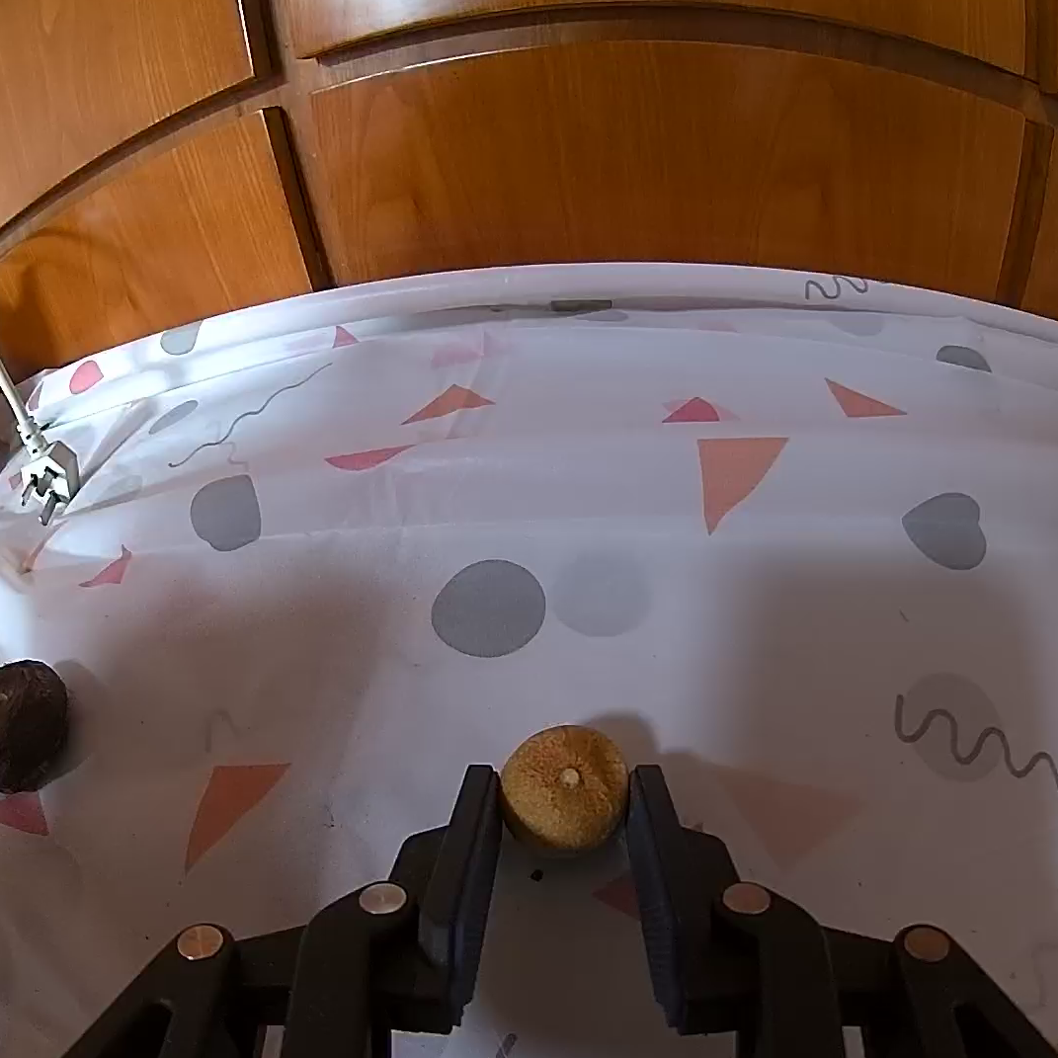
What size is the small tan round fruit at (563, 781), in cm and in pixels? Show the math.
Physical size ≈ 2.4 cm
Edges: (563, 726), (563, 852)
Size in pixels = 852 - 726 = 126 px
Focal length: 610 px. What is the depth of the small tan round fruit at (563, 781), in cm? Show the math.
Distance = focal length · physical size / size in pixels = 610 · 2.4 / 126 = 11.6 cm
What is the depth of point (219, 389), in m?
0.267
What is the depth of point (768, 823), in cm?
12.1
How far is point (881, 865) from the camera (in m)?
0.110
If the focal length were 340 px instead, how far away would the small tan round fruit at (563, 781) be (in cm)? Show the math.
Distance = focal length · physical size / size in pixels = 340 · 2.4 / 126 = 6.5 cm
